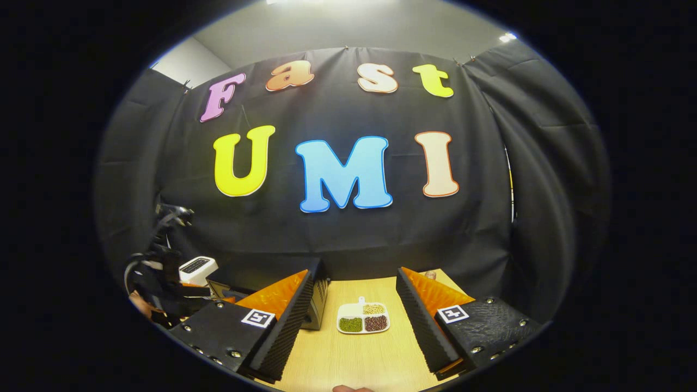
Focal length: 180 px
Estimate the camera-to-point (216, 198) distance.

24.2 in

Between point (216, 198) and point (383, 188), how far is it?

28.4 in

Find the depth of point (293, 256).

25.8 in

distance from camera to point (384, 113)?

24.2 in

